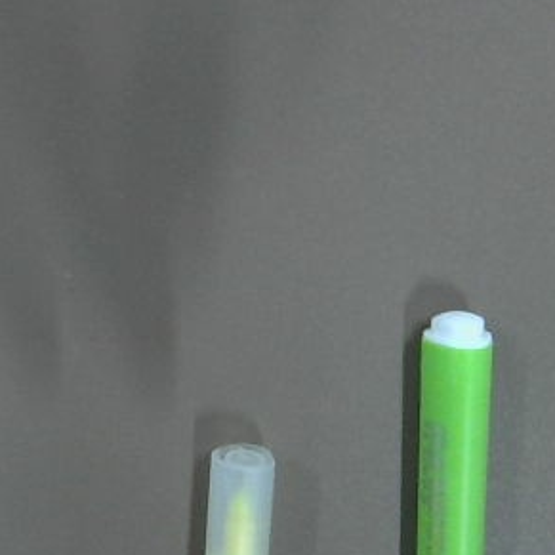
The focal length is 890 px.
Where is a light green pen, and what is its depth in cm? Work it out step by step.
Position in the image: (454, 390)
Edges: (419, 498), (486, 499)
Size in the image = √((486 − 419)² + (499 − 498)²) = 67 px
Physical size ≈ 1.5 cm
Distance from the camera = focal length × physical size ÷ size in the image = 890 × 1.5 ÷ 67 = 19.9 cm
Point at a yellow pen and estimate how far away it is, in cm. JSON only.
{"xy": [243, 468], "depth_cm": 21.3}
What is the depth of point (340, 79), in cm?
20.5
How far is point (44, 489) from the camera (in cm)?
22.4
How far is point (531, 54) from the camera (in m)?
0.202
